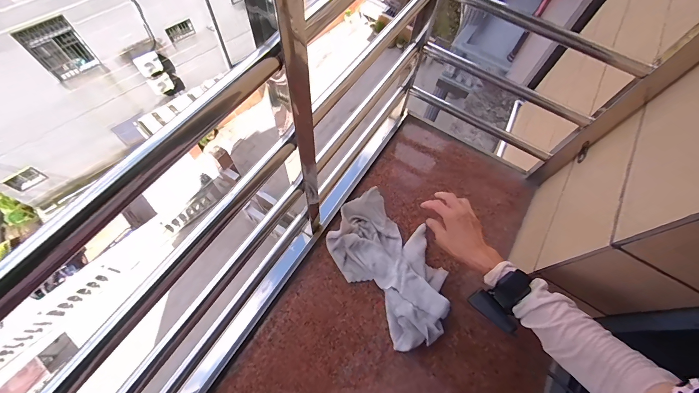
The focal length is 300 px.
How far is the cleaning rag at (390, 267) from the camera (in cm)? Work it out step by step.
Endpoints: (349, 201), (441, 334)
Actual span ≈ 30.7 cm
Span in the image = √((441 − 349)² + (334 − 201)²) = 162 px
Distance from the camera = focal length × actual span ÷ span in the image = 300 × 30.7 ÷ 162 = 56.9 cm
